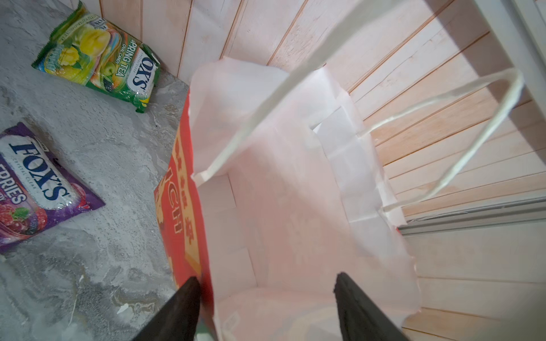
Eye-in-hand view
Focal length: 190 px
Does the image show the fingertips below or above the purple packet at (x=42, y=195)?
Below
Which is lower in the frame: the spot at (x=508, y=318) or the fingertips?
The spot at (x=508, y=318)
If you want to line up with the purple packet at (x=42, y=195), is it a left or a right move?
Left
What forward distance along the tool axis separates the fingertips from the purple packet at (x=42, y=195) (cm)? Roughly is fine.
14 cm
